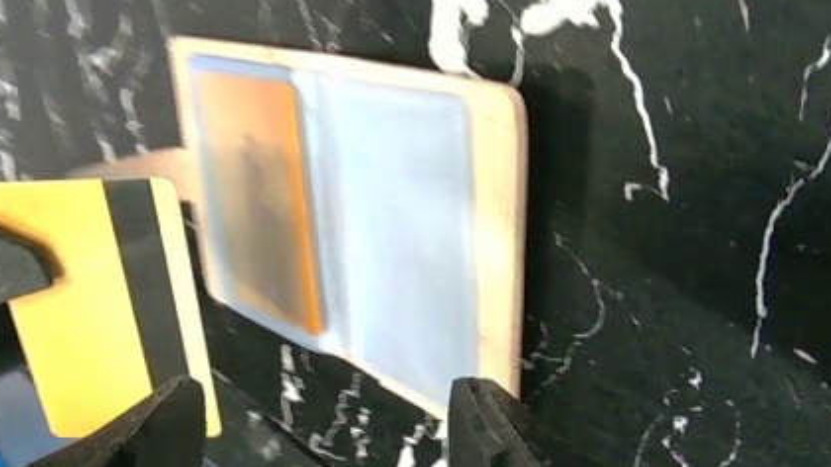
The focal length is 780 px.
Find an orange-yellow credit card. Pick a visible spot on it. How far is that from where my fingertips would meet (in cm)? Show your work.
Where the fingertips would meet: at (325, 390), depth: about 14.9 cm
Orange-yellow credit card: at (254, 175), depth: about 26.0 cm
Forward = object depth - fingertip depth = 26.0 - 14.9 = 11.1 cm
Right of the fingertips: about -3.0 cm
Down from the fingertips: about -5.9 cm
Distance = sqrt(forward^2 + right^2 + down^2) = sqrt(11.1^2 + (-3.0)^2 + (-5.9)^2) = 12.9 cm
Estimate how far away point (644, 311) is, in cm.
18.2
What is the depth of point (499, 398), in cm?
12.8
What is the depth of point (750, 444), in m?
0.175
